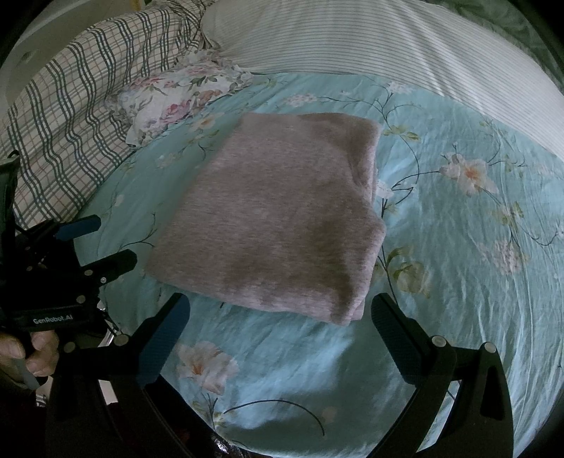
[request] Which of these two is further from the camera: point (225,285), point (129,90)?
[reply] Point (129,90).
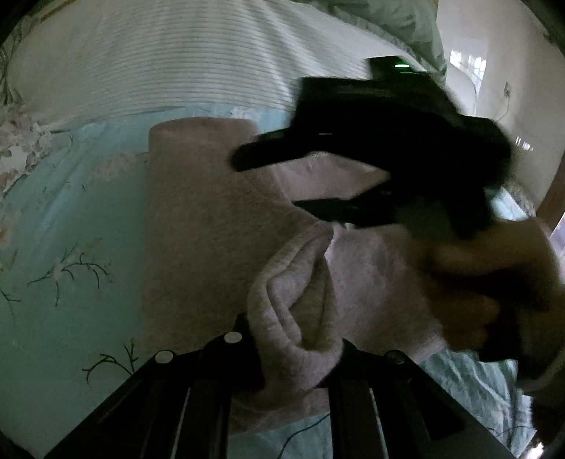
[request] Which of these two is further from the camera: point (318,43), point (169,360)?
[reply] Point (318,43).
